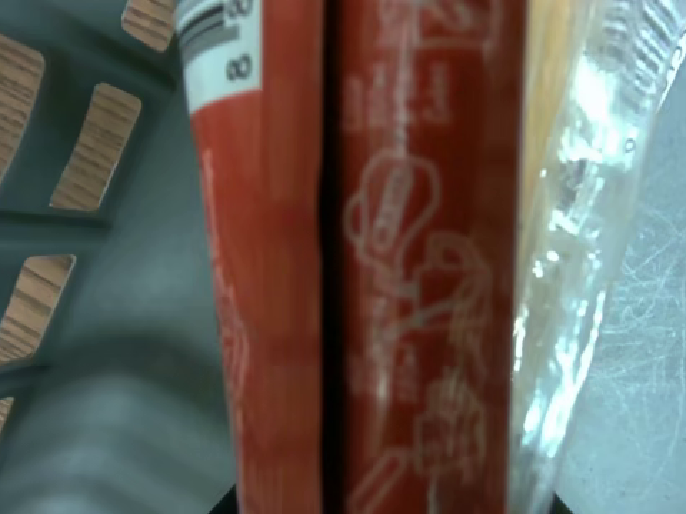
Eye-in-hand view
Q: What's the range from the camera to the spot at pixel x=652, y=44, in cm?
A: 12.2 cm
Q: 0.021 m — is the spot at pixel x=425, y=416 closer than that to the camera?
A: no
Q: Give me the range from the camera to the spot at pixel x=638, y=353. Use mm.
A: 130 mm
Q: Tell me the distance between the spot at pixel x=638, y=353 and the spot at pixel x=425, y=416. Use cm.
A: 11.1 cm
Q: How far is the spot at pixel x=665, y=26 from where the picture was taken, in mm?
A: 121 mm
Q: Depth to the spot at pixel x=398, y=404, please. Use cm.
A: 5.2 cm
